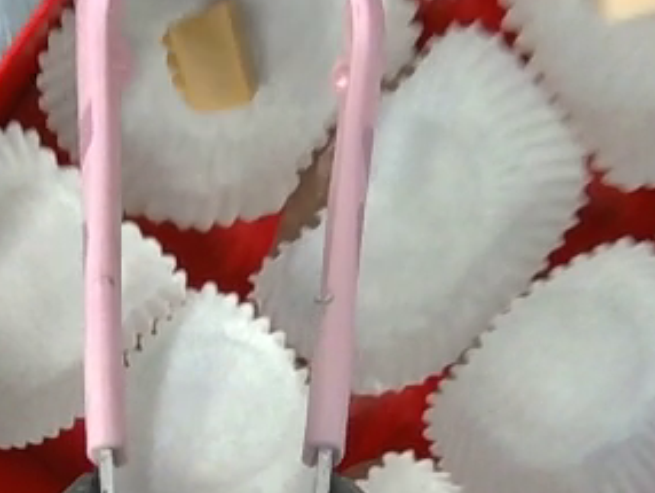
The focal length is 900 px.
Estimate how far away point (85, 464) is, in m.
0.26
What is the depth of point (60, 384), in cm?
24.6
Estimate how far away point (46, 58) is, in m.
0.20
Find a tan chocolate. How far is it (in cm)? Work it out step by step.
Location: (214, 56)
Edges: (195, 14), (221, 111)
Span in the image = √((221 − 195)² + (111 − 14)²) = 100 px
Physical span ≈ 2.3 cm
Depth = focal length × physical span ÷ span in the image = 900 × 2.3 ÷ 100 = 20.7 cm
